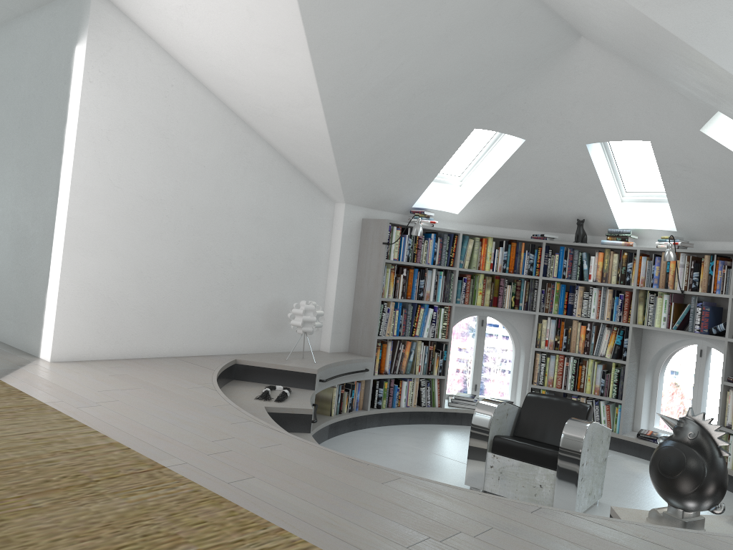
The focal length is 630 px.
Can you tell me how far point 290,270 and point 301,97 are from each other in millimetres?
1797

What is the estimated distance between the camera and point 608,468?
5685 mm

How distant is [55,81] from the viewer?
4656 millimetres

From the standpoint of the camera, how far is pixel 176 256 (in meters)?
5.02

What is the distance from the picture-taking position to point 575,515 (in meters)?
2.47

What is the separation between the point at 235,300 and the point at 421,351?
7.08 feet

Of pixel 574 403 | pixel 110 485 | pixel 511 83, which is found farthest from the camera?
pixel 511 83

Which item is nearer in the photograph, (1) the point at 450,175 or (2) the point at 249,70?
(2) the point at 249,70

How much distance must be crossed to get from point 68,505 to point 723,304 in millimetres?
6750

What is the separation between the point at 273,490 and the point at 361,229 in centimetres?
423

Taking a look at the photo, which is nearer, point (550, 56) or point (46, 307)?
point (46, 307)

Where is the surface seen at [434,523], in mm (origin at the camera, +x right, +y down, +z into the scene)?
(242, 944, 2242)

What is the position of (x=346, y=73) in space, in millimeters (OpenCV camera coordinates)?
(-144, -1287, 4476)

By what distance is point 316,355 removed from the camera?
5.94 metres

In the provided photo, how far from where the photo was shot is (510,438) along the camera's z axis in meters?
4.60

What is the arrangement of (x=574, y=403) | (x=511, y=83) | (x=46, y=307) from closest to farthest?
1. (x=46, y=307)
2. (x=574, y=403)
3. (x=511, y=83)

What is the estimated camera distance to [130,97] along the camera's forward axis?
4.64 metres

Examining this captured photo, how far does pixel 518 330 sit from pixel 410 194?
2025 millimetres

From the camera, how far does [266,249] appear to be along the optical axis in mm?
5703

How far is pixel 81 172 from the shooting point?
4413mm

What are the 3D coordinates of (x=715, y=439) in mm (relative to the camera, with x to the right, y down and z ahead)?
(1545, 812, 2809)

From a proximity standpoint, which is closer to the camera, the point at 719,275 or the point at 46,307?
the point at 46,307

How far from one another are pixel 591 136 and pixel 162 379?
13.9 ft
